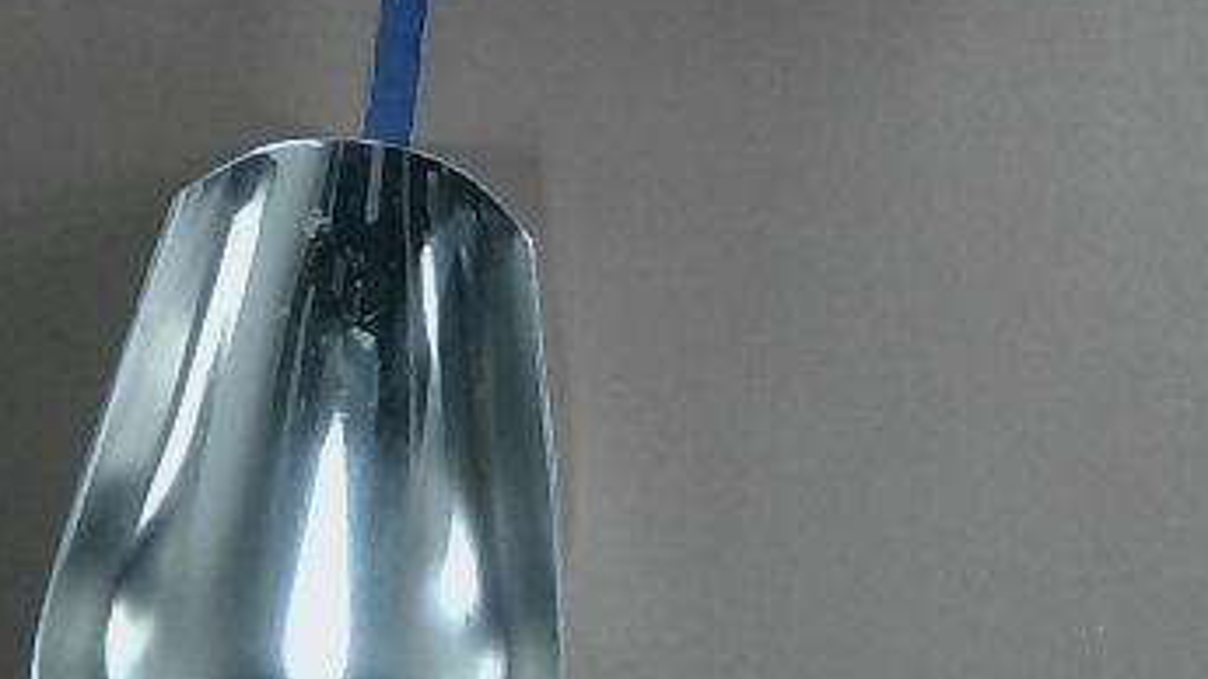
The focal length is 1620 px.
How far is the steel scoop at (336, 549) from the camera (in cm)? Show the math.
Physical size ≈ 9.6 cm
Endpoints: (57, 549), (558, 549)
Size in the image = 558 - 57 = 501 px
Depth = focal length * physical size / size in the image = 1620 * 9.6 / 501 = 31.0 cm
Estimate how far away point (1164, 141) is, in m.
0.332
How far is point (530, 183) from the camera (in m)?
0.332
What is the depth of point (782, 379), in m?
0.333
